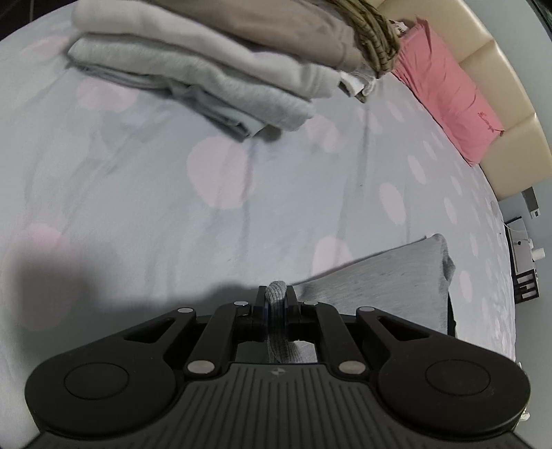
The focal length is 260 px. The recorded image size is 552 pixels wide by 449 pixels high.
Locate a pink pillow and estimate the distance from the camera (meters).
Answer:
(452,103), 0.814 meters

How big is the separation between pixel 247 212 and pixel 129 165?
10.7 cm

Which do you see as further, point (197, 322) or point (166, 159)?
point (166, 159)

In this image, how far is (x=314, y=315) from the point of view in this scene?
0.104 meters

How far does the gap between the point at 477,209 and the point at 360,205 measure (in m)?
0.736

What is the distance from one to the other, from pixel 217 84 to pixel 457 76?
1.148 m

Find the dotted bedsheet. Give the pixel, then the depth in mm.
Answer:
(172, 207), 183 mm

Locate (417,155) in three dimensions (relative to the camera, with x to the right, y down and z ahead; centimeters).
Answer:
(31.5, -16.7, 50.9)

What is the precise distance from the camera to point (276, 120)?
8.86 inches

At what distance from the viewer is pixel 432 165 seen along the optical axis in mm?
555

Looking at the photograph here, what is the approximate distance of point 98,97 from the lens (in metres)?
0.172

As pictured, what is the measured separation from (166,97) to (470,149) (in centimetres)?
121.6

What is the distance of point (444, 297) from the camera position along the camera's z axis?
33.4 cm

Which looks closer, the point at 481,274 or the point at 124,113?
the point at 124,113

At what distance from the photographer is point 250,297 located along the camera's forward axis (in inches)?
7.55

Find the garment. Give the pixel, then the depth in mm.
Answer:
[386,276], 284 mm

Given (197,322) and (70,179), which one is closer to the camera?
(197,322)

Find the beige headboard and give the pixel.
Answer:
(493,79)

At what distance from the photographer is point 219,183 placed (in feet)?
0.697

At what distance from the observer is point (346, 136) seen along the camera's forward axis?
1.167 feet

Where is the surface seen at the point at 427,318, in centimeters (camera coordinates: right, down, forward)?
(20.6, 12.3, 29.8)
